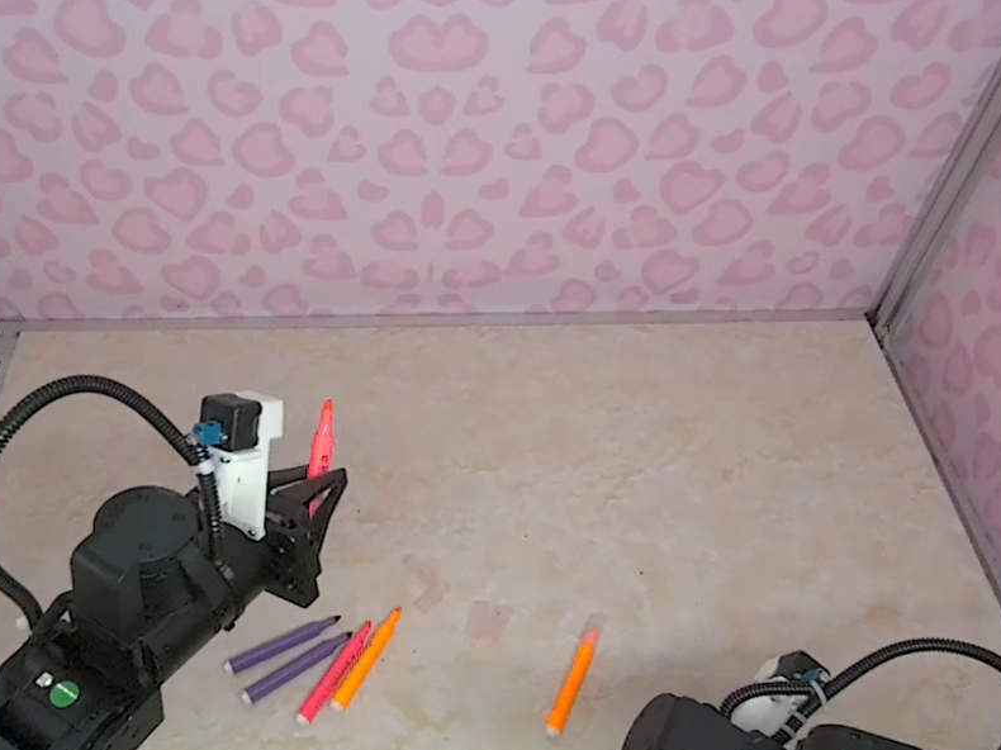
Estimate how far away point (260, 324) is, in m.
1.251
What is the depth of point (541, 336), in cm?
121.7
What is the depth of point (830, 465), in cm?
108.8
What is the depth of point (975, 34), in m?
0.971
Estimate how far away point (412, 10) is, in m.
0.956
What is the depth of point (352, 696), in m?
0.912
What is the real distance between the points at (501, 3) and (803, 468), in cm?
61.5
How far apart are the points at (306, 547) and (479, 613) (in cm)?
40.3
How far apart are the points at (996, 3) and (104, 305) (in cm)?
105.7
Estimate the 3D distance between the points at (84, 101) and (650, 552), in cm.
78.1
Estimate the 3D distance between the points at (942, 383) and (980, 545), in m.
0.209
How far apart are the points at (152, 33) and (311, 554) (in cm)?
60.3
